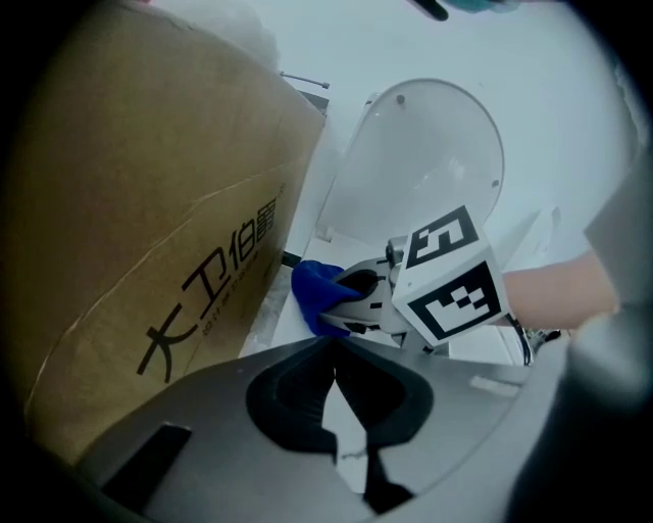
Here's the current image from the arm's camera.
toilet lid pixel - (430,164)
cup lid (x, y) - Cup lid not found
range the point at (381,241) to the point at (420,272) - 11.0in
